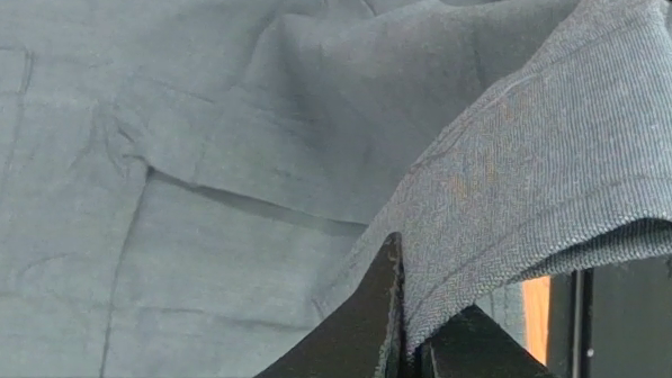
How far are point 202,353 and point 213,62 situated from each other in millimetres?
161

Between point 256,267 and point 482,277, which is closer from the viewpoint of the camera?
point 482,277

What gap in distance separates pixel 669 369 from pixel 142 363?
0.293 meters

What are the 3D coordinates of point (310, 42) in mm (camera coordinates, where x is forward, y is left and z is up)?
(412, 13, 83)

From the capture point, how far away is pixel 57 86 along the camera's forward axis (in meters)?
0.415

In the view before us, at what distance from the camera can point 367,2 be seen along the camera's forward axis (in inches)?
17.10

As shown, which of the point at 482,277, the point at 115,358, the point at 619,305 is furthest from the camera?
the point at 619,305

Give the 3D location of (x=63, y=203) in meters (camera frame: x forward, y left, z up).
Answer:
(0.400, 0.141, -0.007)

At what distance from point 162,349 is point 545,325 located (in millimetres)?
211

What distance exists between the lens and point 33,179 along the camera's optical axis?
401 mm

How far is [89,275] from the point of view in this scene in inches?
15.51

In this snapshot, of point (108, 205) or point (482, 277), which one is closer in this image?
point (482, 277)

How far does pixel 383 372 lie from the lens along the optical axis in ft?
0.269

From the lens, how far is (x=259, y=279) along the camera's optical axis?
1.324 ft

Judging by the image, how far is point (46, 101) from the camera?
1.353ft

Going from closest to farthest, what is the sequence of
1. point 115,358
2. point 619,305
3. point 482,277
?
1. point 482,277
2. point 115,358
3. point 619,305

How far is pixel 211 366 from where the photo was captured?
392mm

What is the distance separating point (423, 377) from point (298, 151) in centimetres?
34.3

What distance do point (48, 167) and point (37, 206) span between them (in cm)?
2.2

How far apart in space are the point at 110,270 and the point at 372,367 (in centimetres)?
33.5

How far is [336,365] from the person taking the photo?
3.33 inches

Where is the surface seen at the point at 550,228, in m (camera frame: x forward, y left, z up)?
(0.095, -0.029, -0.005)
